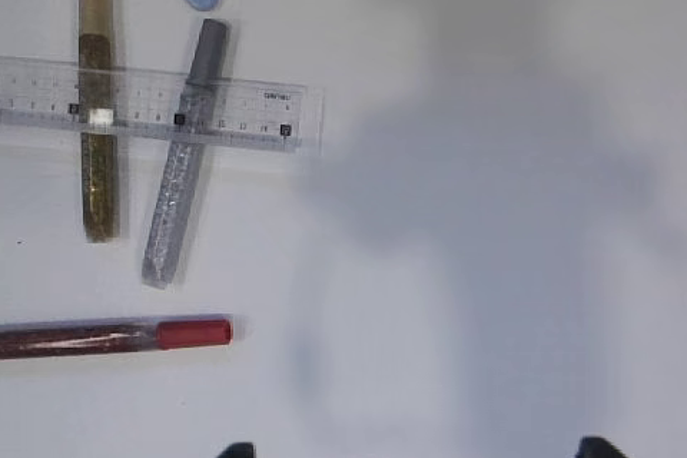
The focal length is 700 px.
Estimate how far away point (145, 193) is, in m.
0.351
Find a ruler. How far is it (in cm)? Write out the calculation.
Position in the image: (265, 116)
Edges: (136, 136), (142, 71)
Apparent size = √((142 - 136)² + (136 - 71)²) = 65 px
True size ≈ 3.3 cm
Depth = focal length · true size / apparent size = 700 · 3.3 / 65 = 35.5 cm
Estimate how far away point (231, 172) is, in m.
0.350
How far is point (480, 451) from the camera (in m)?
0.352
